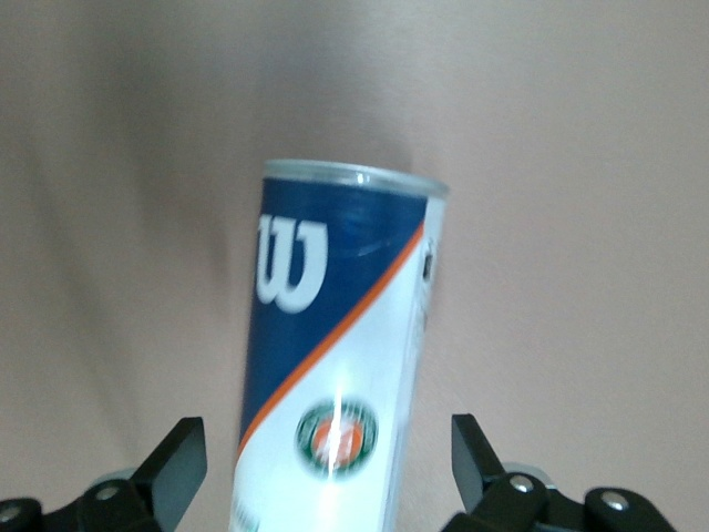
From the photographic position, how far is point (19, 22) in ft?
0.706

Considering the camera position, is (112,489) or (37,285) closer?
(112,489)

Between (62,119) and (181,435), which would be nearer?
(181,435)

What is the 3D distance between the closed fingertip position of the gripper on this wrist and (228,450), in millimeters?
100

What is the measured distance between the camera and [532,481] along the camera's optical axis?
0.104m

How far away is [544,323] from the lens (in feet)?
0.760

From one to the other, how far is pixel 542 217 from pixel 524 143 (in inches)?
1.59

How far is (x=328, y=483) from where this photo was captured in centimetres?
15.0

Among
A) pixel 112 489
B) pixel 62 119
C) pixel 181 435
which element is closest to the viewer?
pixel 112 489

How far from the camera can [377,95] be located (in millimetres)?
222

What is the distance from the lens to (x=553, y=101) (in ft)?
0.738

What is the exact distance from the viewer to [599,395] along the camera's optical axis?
0.772ft

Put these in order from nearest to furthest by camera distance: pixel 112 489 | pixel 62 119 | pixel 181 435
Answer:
pixel 112 489, pixel 181 435, pixel 62 119

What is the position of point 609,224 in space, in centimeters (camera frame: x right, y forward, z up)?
(13.6, 22.9, 2.3)

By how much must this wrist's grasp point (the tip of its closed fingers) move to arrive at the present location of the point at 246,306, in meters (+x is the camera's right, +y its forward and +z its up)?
(-0.048, 0.063, 0.039)

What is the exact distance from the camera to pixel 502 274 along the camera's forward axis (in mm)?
229

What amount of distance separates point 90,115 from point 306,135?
0.365 ft

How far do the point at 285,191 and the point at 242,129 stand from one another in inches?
3.45

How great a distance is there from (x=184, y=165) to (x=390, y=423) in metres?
0.163

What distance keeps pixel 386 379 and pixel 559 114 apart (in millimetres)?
171

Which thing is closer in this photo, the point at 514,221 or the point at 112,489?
the point at 112,489

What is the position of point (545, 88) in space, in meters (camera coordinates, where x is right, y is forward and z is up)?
(0.099, 0.225, 0.095)

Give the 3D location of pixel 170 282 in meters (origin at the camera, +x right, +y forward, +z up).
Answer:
(-0.099, 0.225, -0.008)

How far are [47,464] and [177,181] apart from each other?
0.171 m

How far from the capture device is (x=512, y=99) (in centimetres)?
22.4

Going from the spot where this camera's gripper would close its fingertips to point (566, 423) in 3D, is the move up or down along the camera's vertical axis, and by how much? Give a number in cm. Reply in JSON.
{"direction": "down", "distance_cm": 2.8}

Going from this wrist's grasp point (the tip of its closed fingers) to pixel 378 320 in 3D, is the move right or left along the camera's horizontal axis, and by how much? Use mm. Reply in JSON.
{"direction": "right", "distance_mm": 18}
